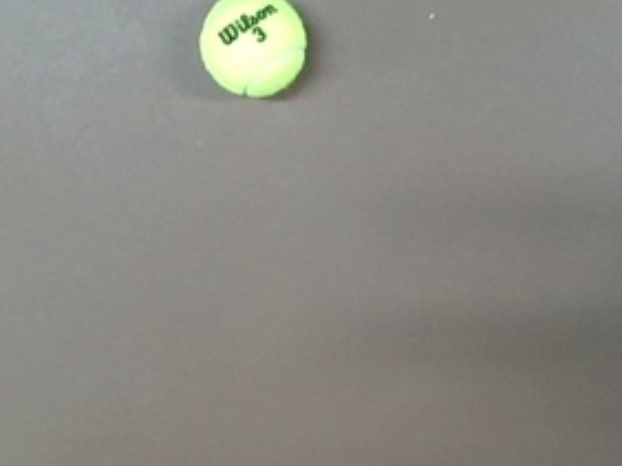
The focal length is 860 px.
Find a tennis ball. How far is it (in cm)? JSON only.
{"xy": [254, 29], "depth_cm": 53.3}
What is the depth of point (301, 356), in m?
0.639
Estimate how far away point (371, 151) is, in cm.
60.8
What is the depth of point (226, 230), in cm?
61.9
